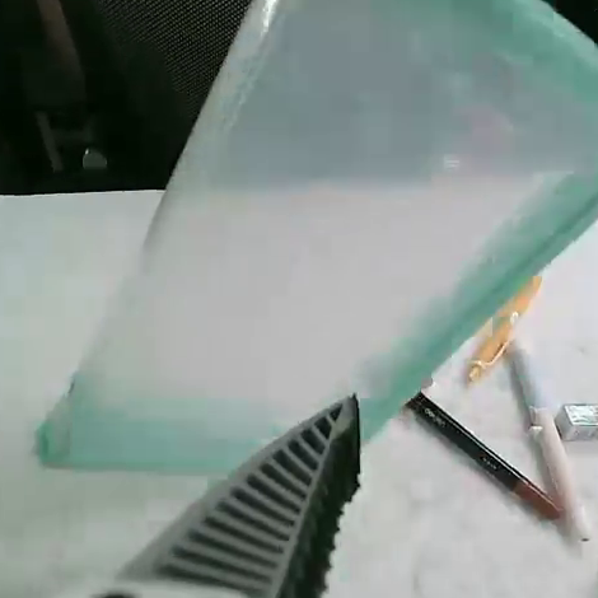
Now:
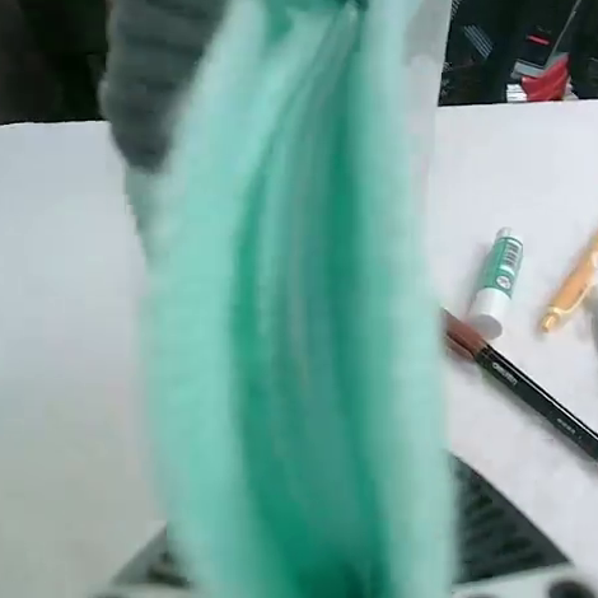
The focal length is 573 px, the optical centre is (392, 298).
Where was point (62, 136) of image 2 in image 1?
[34, 208]
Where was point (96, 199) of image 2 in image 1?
[67, 267]
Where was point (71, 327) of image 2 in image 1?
[47, 385]
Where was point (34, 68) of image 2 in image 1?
out of view
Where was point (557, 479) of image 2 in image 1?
[479, 507]
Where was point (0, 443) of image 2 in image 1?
out of view
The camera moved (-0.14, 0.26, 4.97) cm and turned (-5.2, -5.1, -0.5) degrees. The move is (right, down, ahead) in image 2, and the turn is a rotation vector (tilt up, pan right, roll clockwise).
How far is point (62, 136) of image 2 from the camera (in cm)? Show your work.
In image 1: (34, 208)
Lens distortion: small
Corrected for the turn = (34, 208) rotated by (5.2, 5.1, 0.5) degrees = (97, 157)
Disparity in x = 97 − 62 = 35 px
Pixels from centre = 97 − 392 = -295 px
Depth = (focal length × move right − pixels from centre × move ahead) ÷ disparity = (573 × (-0.14) − (-295) × 4.97) ÷ 35 = (-80.22 − (-1466.15)) ÷ 35 = 1385.93 ÷ 35 = 39.6 cm
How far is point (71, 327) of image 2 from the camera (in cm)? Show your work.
In image 1: (47, 385)
Lens distortion: small
Corrected for the turn = (47, 385) rotated by (5.2, 5.1, 0.5) degrees = (115, 327)
Disparity in x = 115 − 71 = 44 px
Pixels from centre = 115 − 392 = -277 px
Depth = (focal length × move right − pixels from centre × move ahead) ÷ disparity = (573 × (-0.14) − (-277) × 4.97) ÷ 44 = (-80.22 − (-1376.69)) ÷ 44 = 1296.47 ÷ 44 = 29.5 cm
